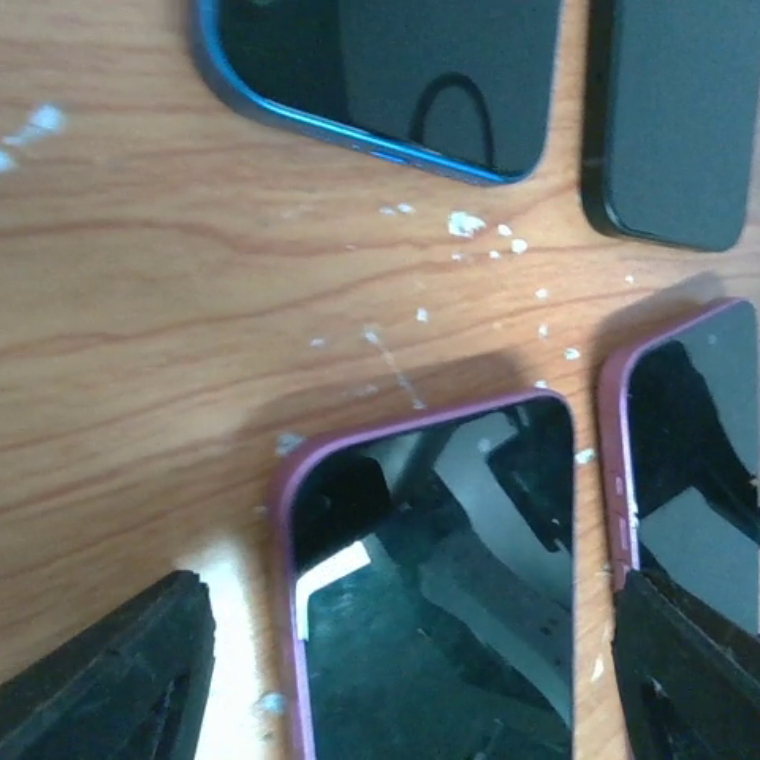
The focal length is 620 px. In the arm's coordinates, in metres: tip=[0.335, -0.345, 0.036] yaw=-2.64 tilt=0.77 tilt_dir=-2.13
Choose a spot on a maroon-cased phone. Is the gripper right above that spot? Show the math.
Maroon-cased phone: at (442, 539)
Going straight down, the gripper lands at: (354, 577)
Error right in the picture: about 0.020 m
Error up in the picture: about 0.003 m
Picture right, in the arm's axes = (cos(yaw), sin(yaw)) = (cos(-2.64), sin(-2.64)) = (-0.877, -0.481)
Picture up, in the arm's axes = (-sin(yaw), cos(yaw)) = (0.481, -0.877)
Move = error right * picture right + error up * picture up = 0.020 * (-0.877, -0.481) + 0.003 * (0.481, -0.877) = (-0.016, -0.012) m
Target = tip + move = (0.335, -0.345) + (-0.016, -0.012) = (0.319, -0.357) m
Distance to move = sqrt((-0.016)^2 + (-0.012)^2) = 0.02000 m
Lined up (within 0.02 m)? 0.02000 >= 0.02, so no
